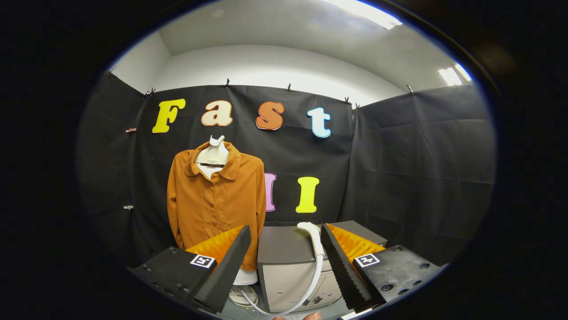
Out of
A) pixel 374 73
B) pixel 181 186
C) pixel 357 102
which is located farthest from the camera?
pixel 374 73

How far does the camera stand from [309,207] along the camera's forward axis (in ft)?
3.564

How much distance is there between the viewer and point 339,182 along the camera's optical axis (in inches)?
45.91

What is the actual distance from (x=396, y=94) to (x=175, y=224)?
292.8 centimetres

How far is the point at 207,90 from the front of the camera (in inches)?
34.04

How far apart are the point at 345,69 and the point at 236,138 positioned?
154.3 cm

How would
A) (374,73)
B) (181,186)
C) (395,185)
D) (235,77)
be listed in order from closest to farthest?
(181,186), (395,185), (235,77), (374,73)

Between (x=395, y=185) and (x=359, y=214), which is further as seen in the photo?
(x=359, y=214)

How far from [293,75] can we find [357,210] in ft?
4.827

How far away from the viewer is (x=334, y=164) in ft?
3.773

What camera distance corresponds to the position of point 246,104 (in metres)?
0.957

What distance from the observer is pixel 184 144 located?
0.818 meters

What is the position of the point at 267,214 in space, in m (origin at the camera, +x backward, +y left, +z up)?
(-0.991, 0.141, -0.406)

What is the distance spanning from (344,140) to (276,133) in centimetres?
59.1

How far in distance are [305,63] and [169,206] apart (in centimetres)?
170.7

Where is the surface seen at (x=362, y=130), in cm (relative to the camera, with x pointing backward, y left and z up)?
(-114.9, -67.5, 36.1)

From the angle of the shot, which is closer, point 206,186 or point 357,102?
point 206,186

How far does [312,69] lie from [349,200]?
1.487 meters

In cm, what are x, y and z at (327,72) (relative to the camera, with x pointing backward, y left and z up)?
(-118.1, -42.5, 112.2)

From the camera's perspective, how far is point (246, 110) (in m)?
0.959

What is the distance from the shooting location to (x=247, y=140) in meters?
0.948

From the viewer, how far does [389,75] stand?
1.283m

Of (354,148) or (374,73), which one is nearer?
(354,148)
